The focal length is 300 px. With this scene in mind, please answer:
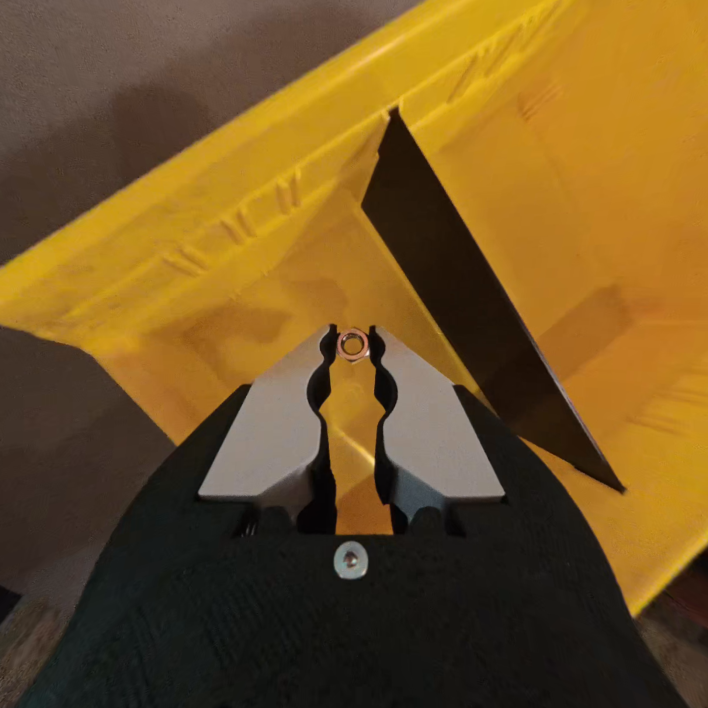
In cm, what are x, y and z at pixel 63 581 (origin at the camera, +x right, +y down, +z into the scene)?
(-16.8, 13.2, 17.2)

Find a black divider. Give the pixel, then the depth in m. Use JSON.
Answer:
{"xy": [460, 287], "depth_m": 0.147}

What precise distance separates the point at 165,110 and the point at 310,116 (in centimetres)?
13.8

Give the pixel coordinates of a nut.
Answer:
(352, 347)

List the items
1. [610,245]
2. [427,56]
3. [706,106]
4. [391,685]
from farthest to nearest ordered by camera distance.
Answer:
[610,245] > [706,106] > [427,56] > [391,685]

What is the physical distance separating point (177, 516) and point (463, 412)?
0.073 m

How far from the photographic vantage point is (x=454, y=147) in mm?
190

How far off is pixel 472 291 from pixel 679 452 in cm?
12.7

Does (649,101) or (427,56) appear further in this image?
(649,101)

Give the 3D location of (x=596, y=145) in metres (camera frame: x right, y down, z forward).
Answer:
(0.145, -0.125, 0.178)

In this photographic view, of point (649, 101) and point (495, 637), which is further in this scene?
point (649, 101)

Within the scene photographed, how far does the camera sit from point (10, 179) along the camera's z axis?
0.505 ft

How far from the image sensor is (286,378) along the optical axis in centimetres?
9.9

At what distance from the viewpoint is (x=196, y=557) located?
0.173ft

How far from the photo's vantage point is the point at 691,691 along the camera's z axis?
4.049 feet

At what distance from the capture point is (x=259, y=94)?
173mm

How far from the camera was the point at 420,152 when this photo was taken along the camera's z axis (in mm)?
112

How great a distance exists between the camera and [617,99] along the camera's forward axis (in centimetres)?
16.0

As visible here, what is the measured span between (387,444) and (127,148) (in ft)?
0.684
